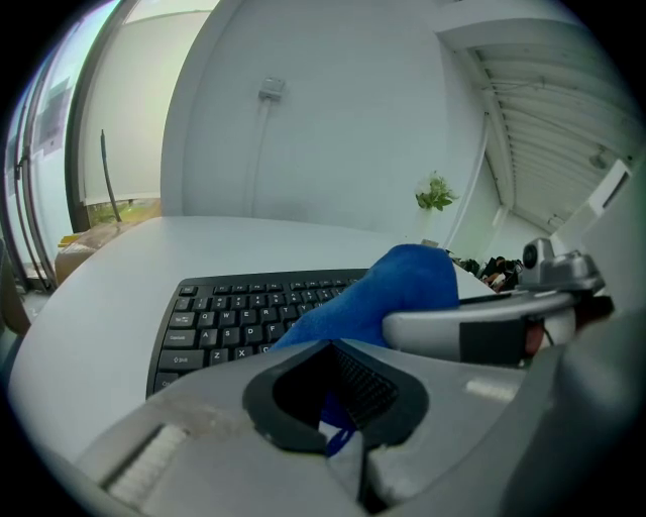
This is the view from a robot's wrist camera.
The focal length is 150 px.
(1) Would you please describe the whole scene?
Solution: A wide, fisheye view shows a rounded white table with a black keyboard on it, partly covered by a smooth blue object. A grey gripper fills the foreground, and behind the table are a white wall, a leafy green plant and a glass door on the left. On the right, a bright room with a white ceiling stretches into the background.
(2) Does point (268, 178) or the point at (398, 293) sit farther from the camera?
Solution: Point (268, 178).
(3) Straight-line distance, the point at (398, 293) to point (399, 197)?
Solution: 95.4 cm.
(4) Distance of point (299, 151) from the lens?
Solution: 53.9 cm.
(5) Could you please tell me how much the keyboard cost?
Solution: I can't tell what the keyboard cost from a photo.
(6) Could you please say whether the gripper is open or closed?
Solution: I can't tell for certain from this view whether the gripper is open or closed.
